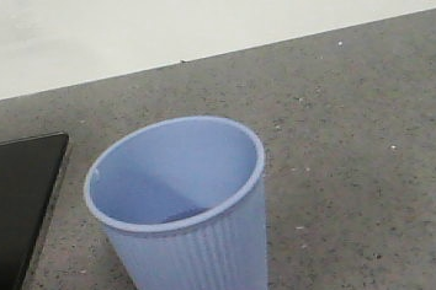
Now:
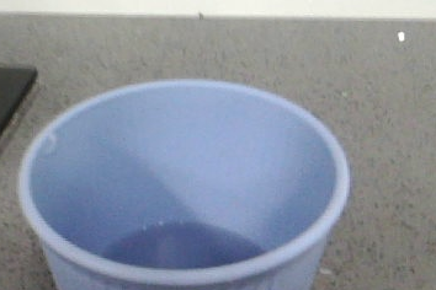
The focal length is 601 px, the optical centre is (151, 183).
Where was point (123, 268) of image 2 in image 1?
[151, 229]
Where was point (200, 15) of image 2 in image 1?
[182, 62]
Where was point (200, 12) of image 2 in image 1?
[181, 60]
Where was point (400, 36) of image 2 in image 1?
[340, 43]
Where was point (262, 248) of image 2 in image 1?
[240, 213]
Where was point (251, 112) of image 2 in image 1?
[212, 132]
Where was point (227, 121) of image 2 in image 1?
[199, 140]
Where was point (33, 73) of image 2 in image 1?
[65, 136]
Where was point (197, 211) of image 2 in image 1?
[196, 201]
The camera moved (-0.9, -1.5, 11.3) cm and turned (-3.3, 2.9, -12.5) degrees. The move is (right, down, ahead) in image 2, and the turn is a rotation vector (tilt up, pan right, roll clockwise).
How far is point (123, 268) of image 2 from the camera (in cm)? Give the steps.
Match in image 1: (151, 229)
Lens distortion: small
With the camera's turn undone = (151, 229) rotated by (3.3, -2.9, 12.5) degrees = (115, 190)
Shift in y = 190 - 268 = -78 px
Pixels from centre = 190 - 183 = 7 px
Depth = (focal length * move down - pixels from centre * move ahead) / shift = (601 * (-1.5) - 7 * 11.3) / (-78) = (-901.5 - 79.1) / (-78) = -980.6 / (-78) = 12.6 cm
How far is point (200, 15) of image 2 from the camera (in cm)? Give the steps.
Match in image 1: (182, 62)
Lens distortion: small
With the camera's turn undone = (182, 62) rotated by (3.3, -2.9, 12.5) degrees = (181, 33)
Shift in x = 181 - 200 = -19 px
Pixels from centre = 181 - 151 = 30 px
Depth = (focal length * move right - pixels from centre * move ahead) / shift = (601 * (-0.9) - 30 * 11.3) / (-19) = (-540.9 - 339) / (-19) = -879.9 / (-19) = 46.3 cm
